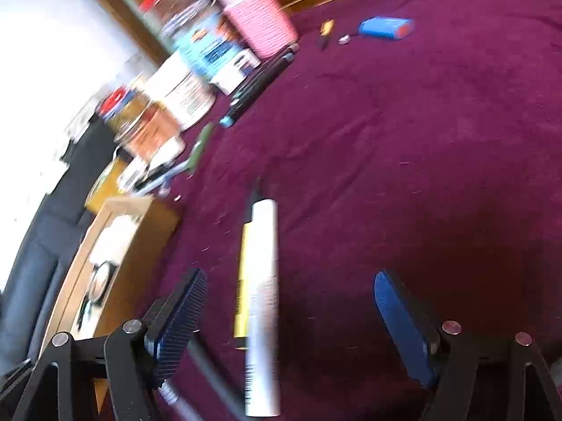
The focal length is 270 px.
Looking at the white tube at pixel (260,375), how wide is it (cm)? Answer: 1.7 centimetres.
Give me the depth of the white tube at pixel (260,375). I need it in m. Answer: 0.122 metres.
